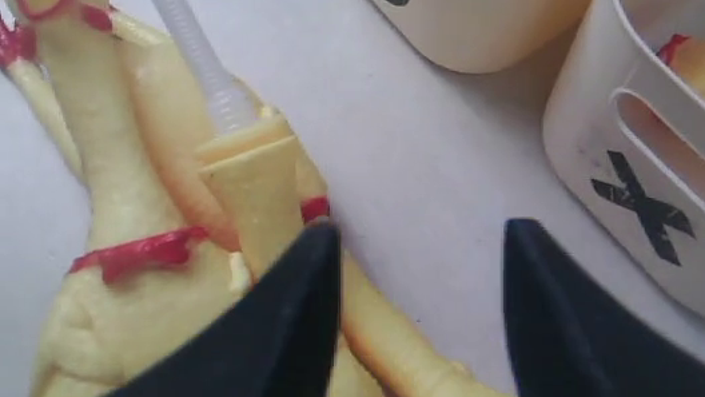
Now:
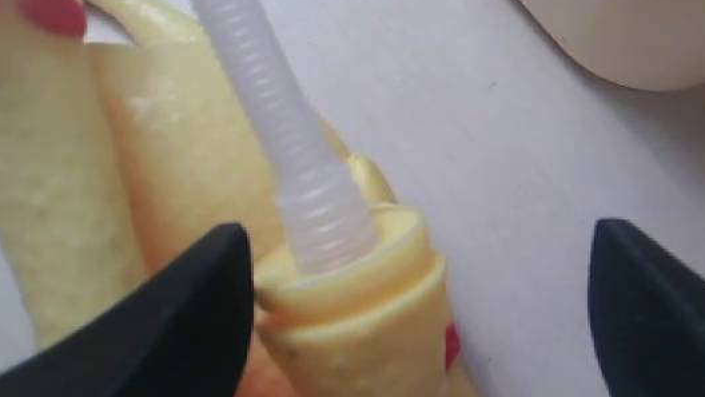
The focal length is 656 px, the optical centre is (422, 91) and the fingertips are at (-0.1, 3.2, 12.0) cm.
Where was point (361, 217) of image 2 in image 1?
[250, 113]
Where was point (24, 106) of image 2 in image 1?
[84, 63]
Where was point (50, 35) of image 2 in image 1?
[95, 30]
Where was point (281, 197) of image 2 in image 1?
[207, 103]
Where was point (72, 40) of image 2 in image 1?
[106, 33]
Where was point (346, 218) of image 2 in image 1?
[240, 112]
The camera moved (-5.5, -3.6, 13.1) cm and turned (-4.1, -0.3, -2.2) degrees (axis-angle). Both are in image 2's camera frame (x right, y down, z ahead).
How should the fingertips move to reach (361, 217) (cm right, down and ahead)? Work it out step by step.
Match in image 1: (250, 113)
Lens distortion: small
Corrected for the turn = (250, 113) rotated by (4.1, 0.3, 2.2) degrees = (254, 60)
Shift in y = 60 - 217 = -157 px
Pixels from centre = 60 - 91 = -31 px
Depth = (focal length * move down - pixels from centre * move ahead) / shift = (656 * (-3.6) - (-31) * 13.1) / (-157) = (-2361.6 - (-406.1)) / (-157) = -1955.5 / (-157) = 12.5 cm
Right of the camera = (x - centre x) * depth / focal length = (361 - 422) * 12.5 / 656 = -1.2 cm
Down from the camera = (y - centre y) * depth / focal length = (217 - 91) * 12.5 / 656 = 2.4 cm
Offset = (right, down, depth) - fingertips = (-1.2, 2.4, 12.5) - (-0.1, 3.2, 12.0) = (-1.1, -0.8, 0.5) cm
If I closed now, would that point be between the fingertips? maybe
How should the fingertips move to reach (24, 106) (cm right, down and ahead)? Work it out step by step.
Match in image 1: (84, 63)
Lens distortion: small
Corrected for the turn = (84, 63) rotated by (4.1, 0.3, 2.2) degrees = (88, 3)
Shift in y = 3 - 106 = -103 px
Pixels from centre = 3 - 91 = -88 px
Depth = (focal length * move down - pixels from centre * move ahead) / shift = (656 * (-3.6) - (-88) * 13.1) / (-103) = (-2361.6 - (-1152.8)) / (-103) = -1208.8 / (-103) = 11.7 cm
Right of the camera = (x - centre x) * depth / focal length = (24 - 422) * 11.7 / 656 = -7.1 cm
Down from the camera = (y - centre y) * depth / focal length = (106 - 91) * 11.7 / 656 = 0.3 cm
Offset = (right, down, depth) - fingertips = (-7.1, 0.3, 11.7) - (-0.1, 3.2, 12.0) = (-7.0, -2.9, -0.3) cm
If I closed now, would that point be between the fingertips? no
